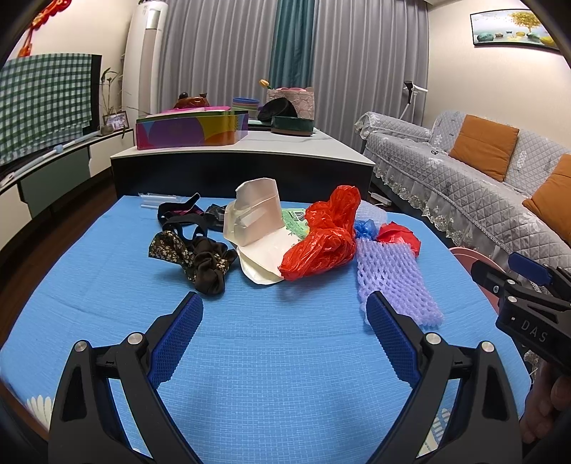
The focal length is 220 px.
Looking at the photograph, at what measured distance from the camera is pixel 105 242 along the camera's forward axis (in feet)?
0.87

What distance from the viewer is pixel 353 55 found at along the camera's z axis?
1.61 m

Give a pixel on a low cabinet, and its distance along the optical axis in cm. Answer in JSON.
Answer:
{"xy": [243, 157], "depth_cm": 38.8}

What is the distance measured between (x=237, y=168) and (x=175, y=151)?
0.440 ft

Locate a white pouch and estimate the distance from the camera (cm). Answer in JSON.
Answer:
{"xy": [255, 221], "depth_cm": 26.9}

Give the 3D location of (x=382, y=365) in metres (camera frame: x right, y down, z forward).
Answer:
(0.088, 0.122, 0.161)

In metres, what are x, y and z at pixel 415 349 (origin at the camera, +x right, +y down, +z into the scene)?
(0.047, 0.042, 0.061)

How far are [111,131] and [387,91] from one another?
102.17 inches

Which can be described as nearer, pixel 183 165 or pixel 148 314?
pixel 148 314

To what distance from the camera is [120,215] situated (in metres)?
0.34

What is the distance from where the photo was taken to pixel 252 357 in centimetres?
16.6

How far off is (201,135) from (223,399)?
1.440 feet

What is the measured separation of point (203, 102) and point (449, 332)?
0.70 metres

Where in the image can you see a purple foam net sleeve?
(393, 278)

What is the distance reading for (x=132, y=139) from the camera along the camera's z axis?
136.6 centimetres

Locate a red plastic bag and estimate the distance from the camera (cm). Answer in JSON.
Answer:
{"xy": [321, 243], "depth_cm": 22.5}

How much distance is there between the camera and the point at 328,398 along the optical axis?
0.14 metres

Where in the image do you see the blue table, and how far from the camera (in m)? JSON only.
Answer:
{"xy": [271, 357], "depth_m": 0.168}

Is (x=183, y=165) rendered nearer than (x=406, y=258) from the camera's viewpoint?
No

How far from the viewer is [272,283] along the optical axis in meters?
0.24

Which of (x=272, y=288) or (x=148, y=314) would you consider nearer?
(x=148, y=314)

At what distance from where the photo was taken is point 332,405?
0.13 meters
